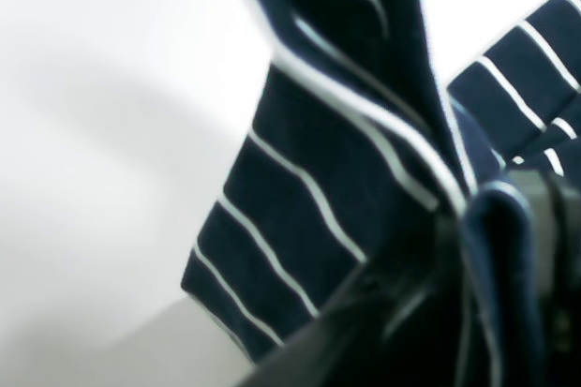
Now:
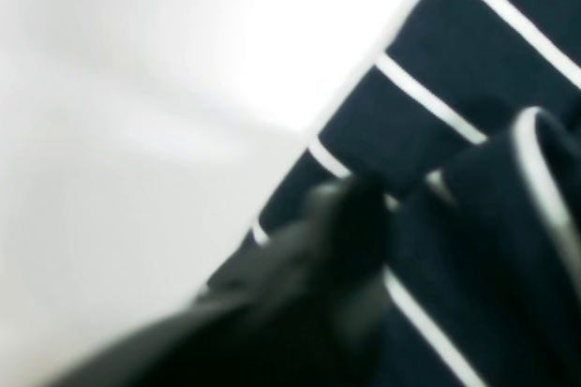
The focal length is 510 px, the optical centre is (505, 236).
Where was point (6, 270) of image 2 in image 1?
[154, 190]
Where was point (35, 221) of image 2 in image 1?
[191, 160]
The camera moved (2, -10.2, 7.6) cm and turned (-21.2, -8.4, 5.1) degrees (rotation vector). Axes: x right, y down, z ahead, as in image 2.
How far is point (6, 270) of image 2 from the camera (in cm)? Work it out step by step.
Same point in image 1: (154, 190)
Lens distortion: too large to triangulate
Depth ≈ 14.7 cm
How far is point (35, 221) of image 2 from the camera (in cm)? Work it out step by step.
Same point in image 1: (191, 160)
Lens distortion: too large to triangulate
Depth ≈ 14.2 cm
